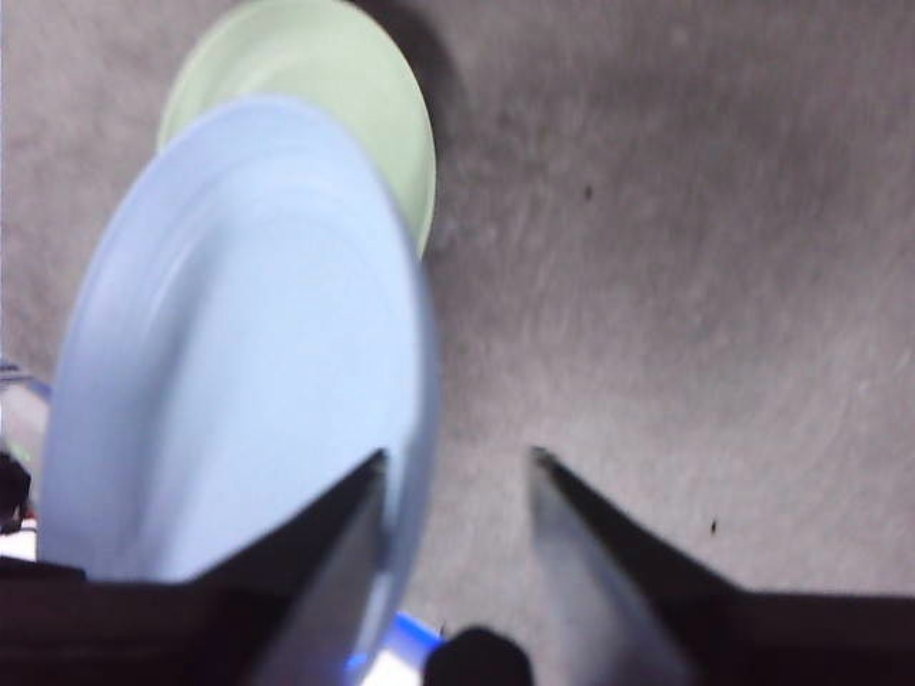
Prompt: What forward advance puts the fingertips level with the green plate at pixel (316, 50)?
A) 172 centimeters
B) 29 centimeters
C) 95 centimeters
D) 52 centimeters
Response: B

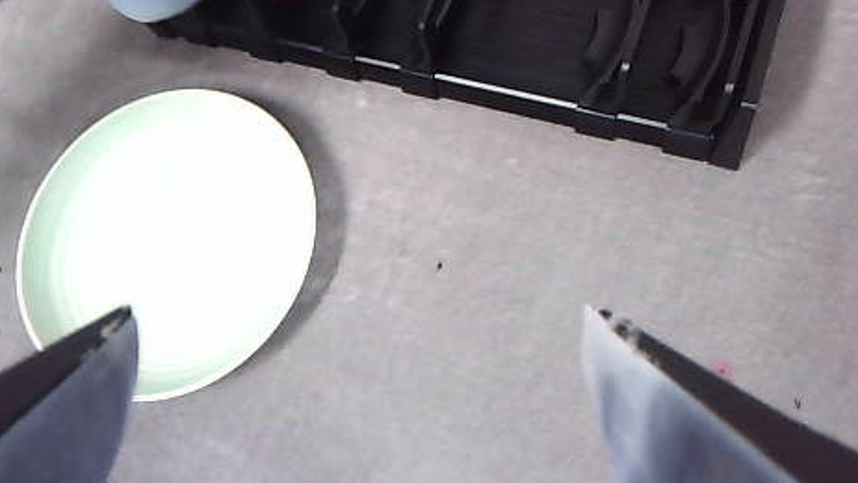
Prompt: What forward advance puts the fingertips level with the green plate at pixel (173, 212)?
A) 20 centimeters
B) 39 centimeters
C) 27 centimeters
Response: B

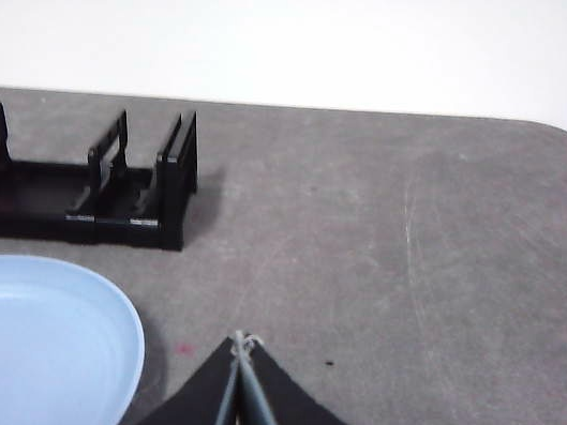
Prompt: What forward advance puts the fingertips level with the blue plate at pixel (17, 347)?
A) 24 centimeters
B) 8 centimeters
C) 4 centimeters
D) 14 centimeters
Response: D

